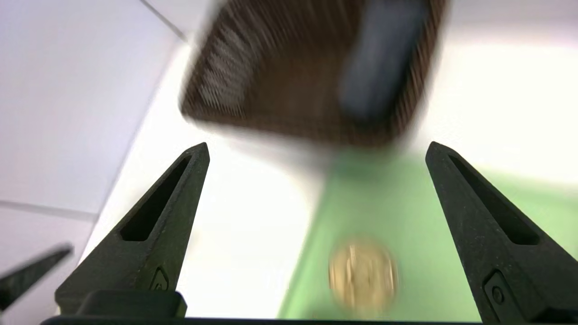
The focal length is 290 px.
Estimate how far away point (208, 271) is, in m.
0.397
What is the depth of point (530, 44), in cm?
30.0
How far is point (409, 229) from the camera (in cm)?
29.7
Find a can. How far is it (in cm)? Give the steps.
Pixel: (363, 275)
Endpoints: (328, 278), (397, 278)
Apparent size = 397 − 328 = 69 px
Physical size ≈ 6.4 cm
Distance = focal length × physical size / apparent size = 290 × 6.4 / 69 = 26.9 cm
